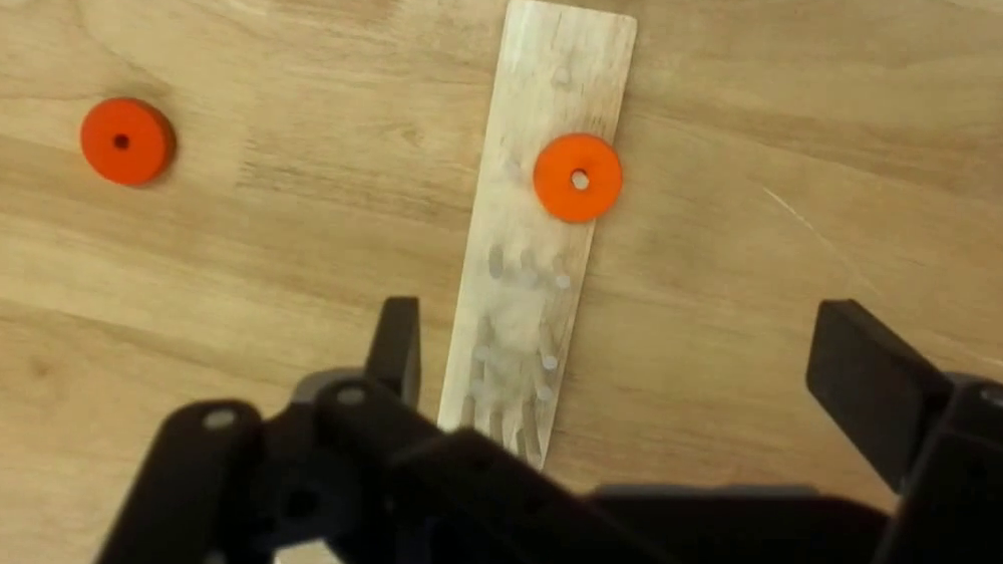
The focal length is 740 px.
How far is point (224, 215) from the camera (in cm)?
33.0
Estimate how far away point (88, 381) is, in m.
0.350
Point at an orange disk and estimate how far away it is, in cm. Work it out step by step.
Location: (578, 179)
Opposite edges: (538, 197), (617, 158)
Apparent span = √((617 − 538)² + (197 − 158)²) = 88 px
True span ≈ 3.7 cm
Depth = focal length × true span / apparent span = 740 × 3.7 / 88 = 31.1 cm
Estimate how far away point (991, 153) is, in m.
0.327
